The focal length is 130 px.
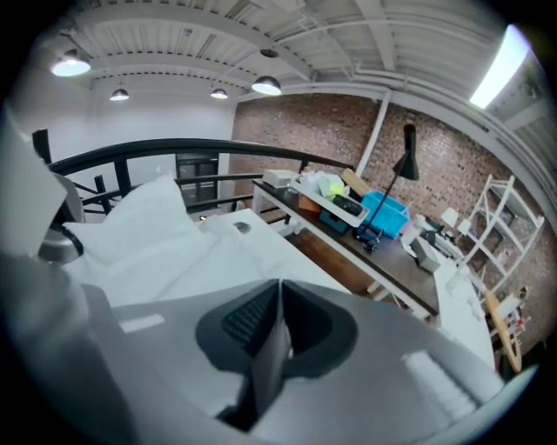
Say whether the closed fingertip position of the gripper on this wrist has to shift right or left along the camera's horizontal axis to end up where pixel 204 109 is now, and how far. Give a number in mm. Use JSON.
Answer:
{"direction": "left", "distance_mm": 2973}

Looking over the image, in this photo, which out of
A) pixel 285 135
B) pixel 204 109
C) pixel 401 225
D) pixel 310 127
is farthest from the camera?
pixel 204 109

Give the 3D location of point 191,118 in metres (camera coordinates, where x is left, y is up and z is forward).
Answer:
(3.421, 3.791, 3.774)

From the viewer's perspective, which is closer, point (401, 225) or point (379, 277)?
point (379, 277)

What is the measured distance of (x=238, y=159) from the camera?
525.8 cm

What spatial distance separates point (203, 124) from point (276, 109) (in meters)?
3.204

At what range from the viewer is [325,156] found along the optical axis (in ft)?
8.683

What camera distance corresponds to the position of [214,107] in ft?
13.328

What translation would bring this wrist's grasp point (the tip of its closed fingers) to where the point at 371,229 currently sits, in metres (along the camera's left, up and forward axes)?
(-0.513, -0.022, 0.540)

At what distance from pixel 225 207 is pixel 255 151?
548.8cm

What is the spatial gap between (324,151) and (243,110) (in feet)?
13.874

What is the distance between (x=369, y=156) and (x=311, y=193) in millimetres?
2293

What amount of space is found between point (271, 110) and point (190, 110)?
324.5 cm

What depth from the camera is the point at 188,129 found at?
394.7cm

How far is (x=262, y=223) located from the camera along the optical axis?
1.514 ft

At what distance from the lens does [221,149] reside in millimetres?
681

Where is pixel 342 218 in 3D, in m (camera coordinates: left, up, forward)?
(-0.246, -0.008, 0.492)

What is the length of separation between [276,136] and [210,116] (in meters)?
3.312

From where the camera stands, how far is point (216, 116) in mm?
4340

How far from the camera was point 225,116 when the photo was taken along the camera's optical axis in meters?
4.628

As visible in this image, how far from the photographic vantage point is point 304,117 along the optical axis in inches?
107.79

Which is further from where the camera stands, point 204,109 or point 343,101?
point 204,109

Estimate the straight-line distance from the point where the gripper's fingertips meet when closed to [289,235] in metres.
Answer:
1.612

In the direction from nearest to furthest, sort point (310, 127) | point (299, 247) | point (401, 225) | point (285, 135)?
point (401, 225)
point (299, 247)
point (310, 127)
point (285, 135)

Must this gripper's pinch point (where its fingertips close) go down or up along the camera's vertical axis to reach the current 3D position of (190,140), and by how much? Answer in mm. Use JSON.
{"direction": "up", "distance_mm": 445}

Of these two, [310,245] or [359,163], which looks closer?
[310,245]

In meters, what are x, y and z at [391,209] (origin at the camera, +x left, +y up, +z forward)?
(-0.612, 0.042, 0.599)
